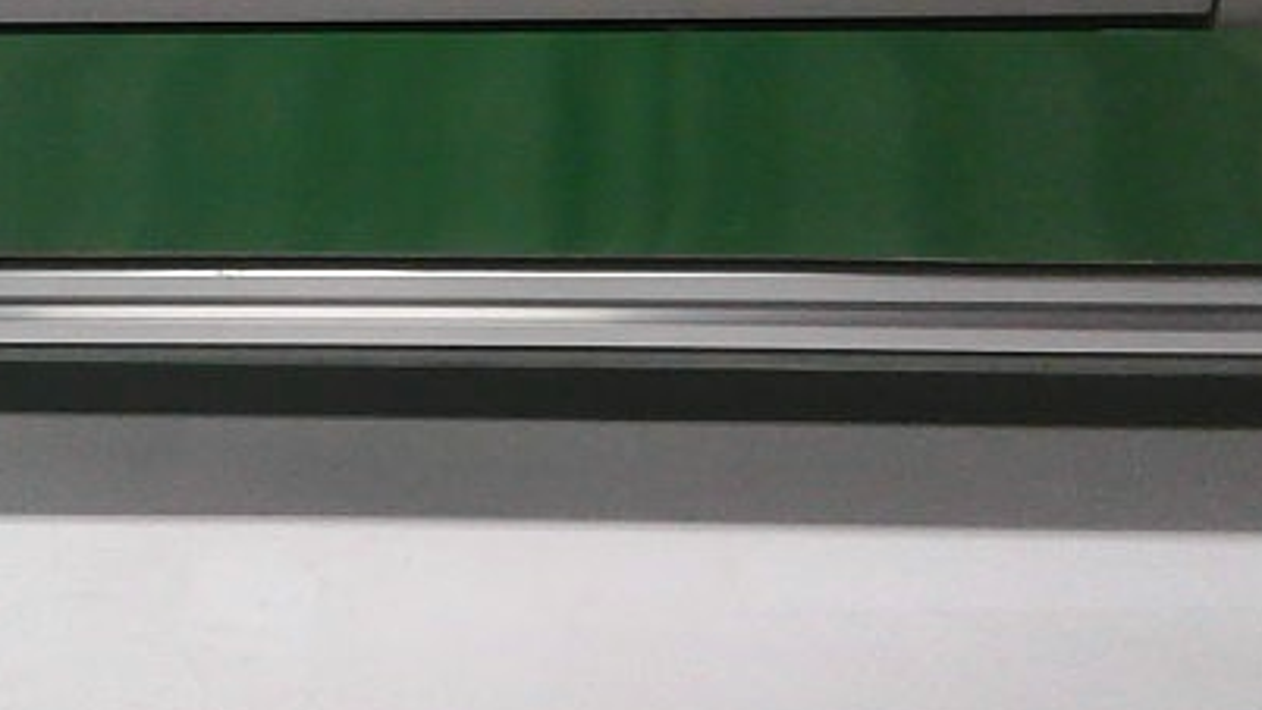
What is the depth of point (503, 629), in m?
0.343
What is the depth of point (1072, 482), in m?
0.384
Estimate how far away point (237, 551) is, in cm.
36.8
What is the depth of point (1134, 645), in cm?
33.4
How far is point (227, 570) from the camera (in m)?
0.363
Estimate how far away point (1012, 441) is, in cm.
40.2
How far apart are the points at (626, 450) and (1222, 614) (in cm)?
14.2
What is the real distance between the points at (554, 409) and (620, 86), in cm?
9.7
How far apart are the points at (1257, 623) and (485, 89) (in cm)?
23.6
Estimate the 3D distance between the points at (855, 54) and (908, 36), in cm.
2.1
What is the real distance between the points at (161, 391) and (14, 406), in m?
0.040
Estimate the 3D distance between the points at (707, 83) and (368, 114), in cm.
10.0
